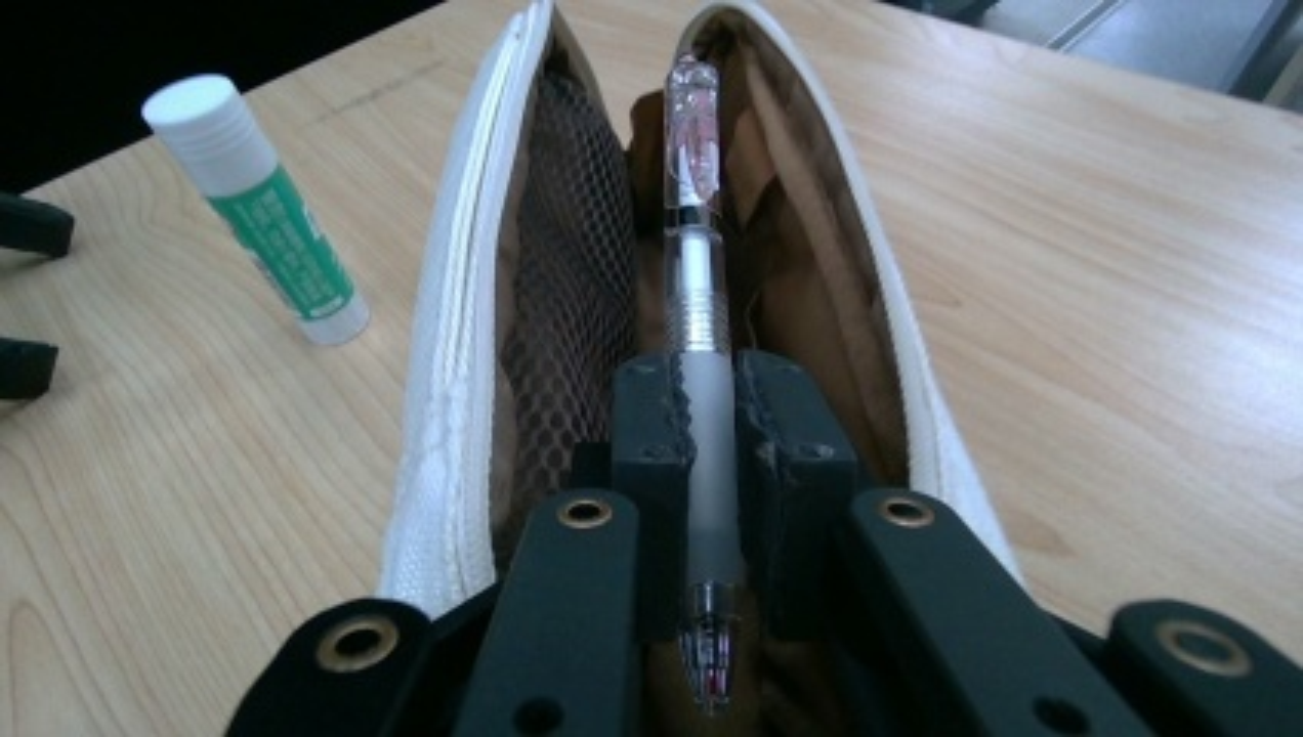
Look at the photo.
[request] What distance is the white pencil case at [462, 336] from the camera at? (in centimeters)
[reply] approx. 11.1 cm
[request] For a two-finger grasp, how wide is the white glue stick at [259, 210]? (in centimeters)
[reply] approx. 2.4 cm
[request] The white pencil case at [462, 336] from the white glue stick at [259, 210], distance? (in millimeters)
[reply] approx. 140 mm
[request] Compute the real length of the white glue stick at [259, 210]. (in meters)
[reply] approx. 0.096 m
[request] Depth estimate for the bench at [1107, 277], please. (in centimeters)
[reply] approx. 23.5 cm
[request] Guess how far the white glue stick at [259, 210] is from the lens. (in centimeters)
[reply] approx. 20.8 cm
